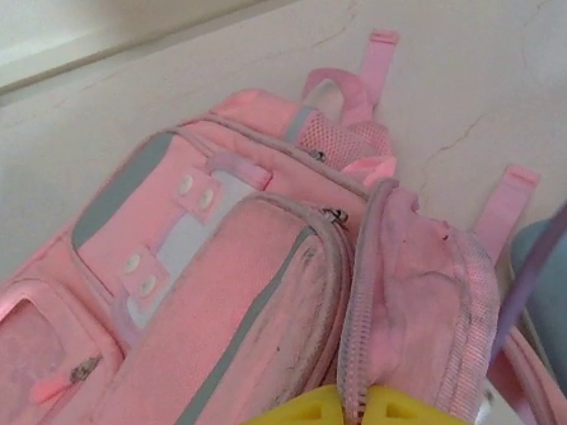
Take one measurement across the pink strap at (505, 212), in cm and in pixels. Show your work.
Actual span ≈ 2.7 cm
Edges: (486, 202), (517, 219)
Apparent span = √((517 - 486)² + (219 - 202)²) = 35 px
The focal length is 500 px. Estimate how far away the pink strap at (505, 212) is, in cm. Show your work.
Distance from the camera = focal length × actual span / apparent span = 500 × 2.7 / 35 = 38.6 cm
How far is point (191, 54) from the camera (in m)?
0.50
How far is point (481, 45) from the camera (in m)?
0.46
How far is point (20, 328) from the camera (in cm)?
33.4
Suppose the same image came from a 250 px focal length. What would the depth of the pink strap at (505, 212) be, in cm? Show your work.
Distance from the camera = focal length × actual span / apparent span = 250 × 2.7 / 35 = 19.3 cm
